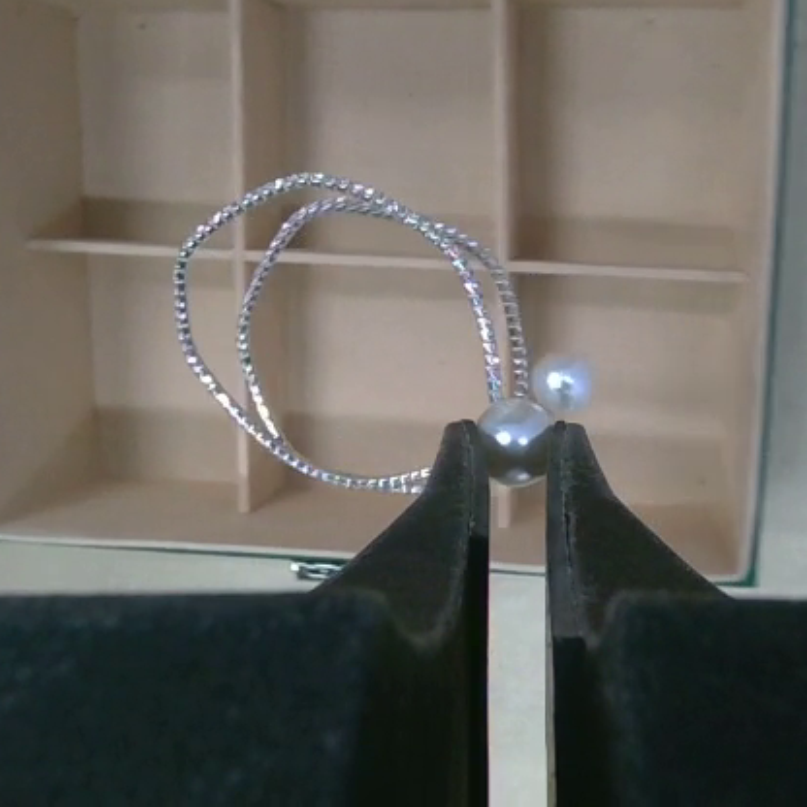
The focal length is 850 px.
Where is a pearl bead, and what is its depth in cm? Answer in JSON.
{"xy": [516, 423], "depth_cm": 13.8}
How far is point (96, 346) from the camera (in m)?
0.293
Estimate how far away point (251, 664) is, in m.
0.032
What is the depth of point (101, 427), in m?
0.297
